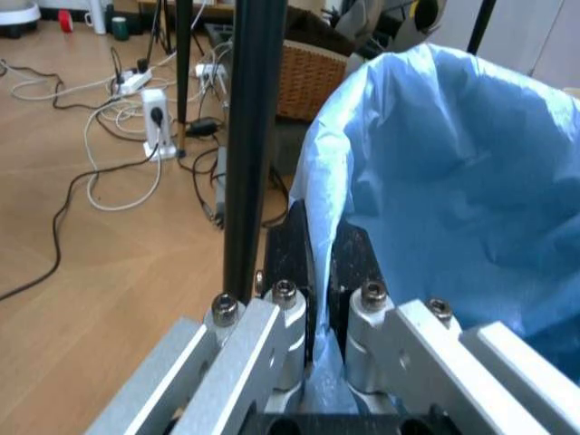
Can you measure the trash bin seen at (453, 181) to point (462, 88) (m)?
Approx. 0.042m.
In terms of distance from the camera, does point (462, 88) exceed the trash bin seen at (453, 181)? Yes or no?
No.
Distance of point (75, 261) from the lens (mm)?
Approx. 665mm.
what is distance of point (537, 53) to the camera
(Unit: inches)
Approx. 58.5in.
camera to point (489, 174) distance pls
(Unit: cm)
Approx. 16.7cm.
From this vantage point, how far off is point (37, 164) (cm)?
Approx. 88.7cm.
